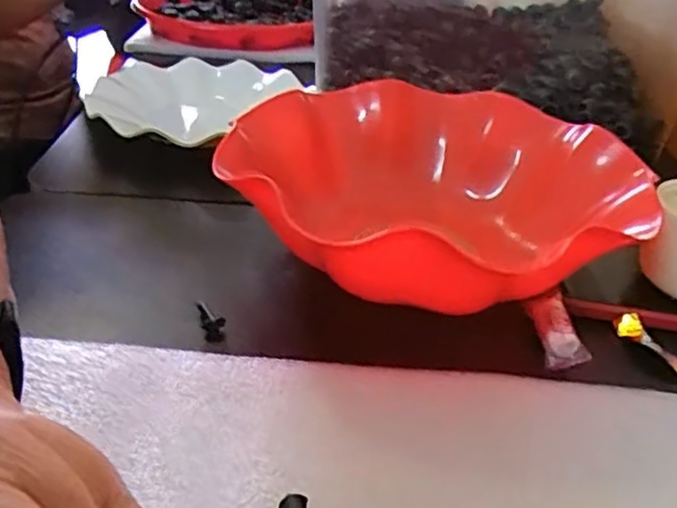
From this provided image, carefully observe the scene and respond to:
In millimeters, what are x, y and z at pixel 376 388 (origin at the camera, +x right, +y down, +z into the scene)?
(16, 56, 293)

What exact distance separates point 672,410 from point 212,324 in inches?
8.13

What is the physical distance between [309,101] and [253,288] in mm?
139

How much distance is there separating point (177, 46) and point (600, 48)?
41.7 centimetres

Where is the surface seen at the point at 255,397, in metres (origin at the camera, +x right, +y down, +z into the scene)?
(-0.034, 0.058, 0.284)

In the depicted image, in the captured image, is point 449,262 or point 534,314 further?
point 534,314

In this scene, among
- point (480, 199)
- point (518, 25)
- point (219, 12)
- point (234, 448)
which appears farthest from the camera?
point (219, 12)

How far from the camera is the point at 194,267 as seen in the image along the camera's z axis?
0.380 metres

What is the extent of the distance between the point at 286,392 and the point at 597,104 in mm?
355

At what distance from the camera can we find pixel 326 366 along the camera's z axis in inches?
11.93

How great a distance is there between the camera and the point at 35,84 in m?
0.788

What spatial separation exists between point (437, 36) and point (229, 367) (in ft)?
1.485

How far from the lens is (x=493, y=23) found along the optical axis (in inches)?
25.23

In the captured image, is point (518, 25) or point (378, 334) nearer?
point (378, 334)

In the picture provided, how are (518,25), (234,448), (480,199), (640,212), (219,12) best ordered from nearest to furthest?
(234,448), (640,212), (480,199), (518,25), (219,12)

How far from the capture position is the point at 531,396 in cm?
29.9

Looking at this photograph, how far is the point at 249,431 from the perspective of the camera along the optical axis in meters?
0.269

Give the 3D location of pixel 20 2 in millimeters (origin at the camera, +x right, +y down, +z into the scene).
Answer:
(-295, -233, 623)

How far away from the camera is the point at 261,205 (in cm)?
33.6

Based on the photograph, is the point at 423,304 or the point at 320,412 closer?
the point at 320,412

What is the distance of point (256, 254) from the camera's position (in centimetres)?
39.2

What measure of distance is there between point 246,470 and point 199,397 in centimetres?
4.1

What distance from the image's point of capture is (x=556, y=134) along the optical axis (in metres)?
0.436
